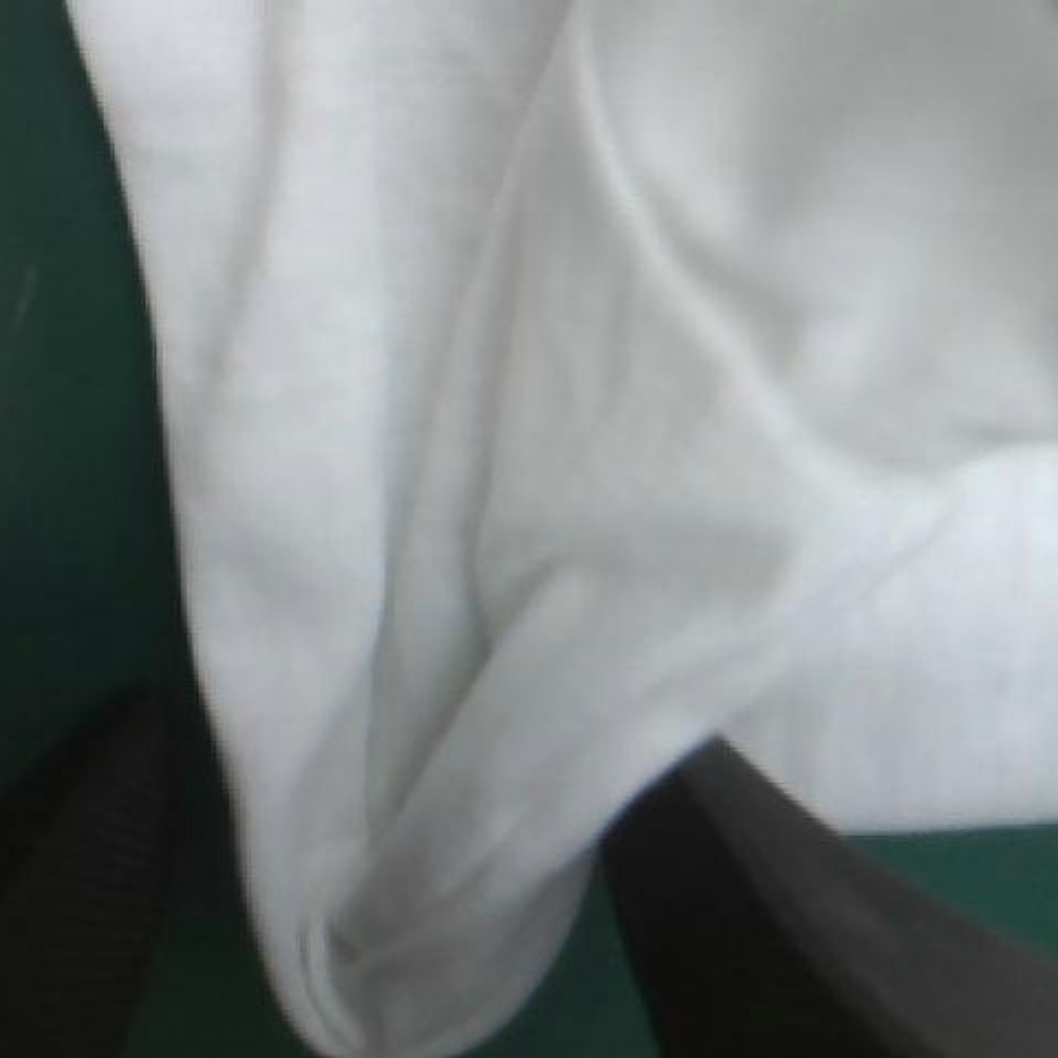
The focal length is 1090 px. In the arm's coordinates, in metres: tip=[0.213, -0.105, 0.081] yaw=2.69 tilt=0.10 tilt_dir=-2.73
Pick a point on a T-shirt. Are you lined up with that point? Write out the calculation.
T-shirt: at (397, 662)
Where the gripper would land: (402, 760)
Gap right in the picture ≈ 0.000 m
Gap up in the picture ≈ 0.011 m
Picture right, in the arm's axes = (cos(yaw), sin(yaw)) = (cos(2.69), sin(2.69)) = (-0.900, 0.436)
Picture up, in the arm's axes = (-sin(yaw), cos(yaw)) = (-0.436, -0.900)
Move = gap right * picture right + gap up * picture up = 0.000 * (-0.900, 0.436) + 0.011 * (-0.436, -0.900) = (-0.005, -0.010) m
Goal = tip + move = (0.213, -0.105) + (-0.005, -0.010) = (0.208, -0.115) m
Distance to move = sqrt((-0.005)^2 + (-0.010)^2) = 0.011 m
Lined up (within 0.02 m)? 0.011 < 0.02, so yes
